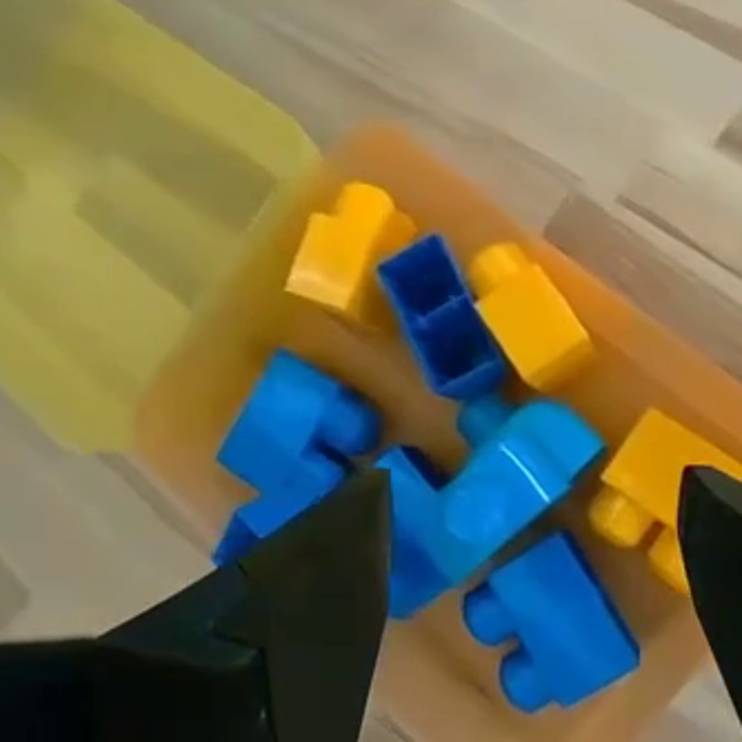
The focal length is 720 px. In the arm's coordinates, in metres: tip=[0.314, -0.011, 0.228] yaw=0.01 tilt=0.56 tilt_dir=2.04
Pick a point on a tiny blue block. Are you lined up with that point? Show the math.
Tiny blue block: pixel (420, 278)
Where the gripper would land: (631, 483)
Offset right in the picture: about -0.088 m
Offset up in the picture: about 0.089 m
Picture right, in the arm's axes = (cos(yaw), sin(yaw)) = (cos(0.01), sin(0.01)) = (1.000, 0.010)
Picture up, in the arm's axes = (-sin(yaw), cos(yaw)) = (-0.010, 1.000)
Move = offset right * picture right + offset up * picture up = -0.088 * (1.000, 0.010) + 0.089 * (-0.010, 1.000) = (-0.089, 0.088) m
New position = tip + move = (0.314, -0.011) + (-0.089, 0.088) = (0.225, 0.077) m
Distance to move = sqrt((-0.089)^2 + 0.088^2) = 0.125 m
Lined up (within 0.02 m)? 0.125 >= 0.02, so no
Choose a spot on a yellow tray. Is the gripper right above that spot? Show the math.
Yellow tray: pixel (49, 172)
Where the gripper would land: (631, 483)
Offset right in the picture: about -0.344 m
Offset up in the picture: about 0.183 m
Picture right, in the arm's axes = (cos(yaw), sin(yaw)) = (cos(0.01), sin(0.01)) = (1.000, 0.010)
Picture up, in the arm's axes = (-sin(yaw), cos(yaw)) = (-0.010, 1.000)
Move = offset right * picture right + offset up * picture up = -0.344 * (1.000, 0.010) + 0.183 * (-0.010, 1.000) = (-0.346, 0.180) m
New position = tip + move = (0.314, -0.011) + (-0.346, 0.180) = (-0.032, 0.169) m
Distance to move = sqrt((-0.346)^2 + 0.180^2) = 0.390 m
Lined up (within 0.02 m)? 0.390 >= 0.02, so no
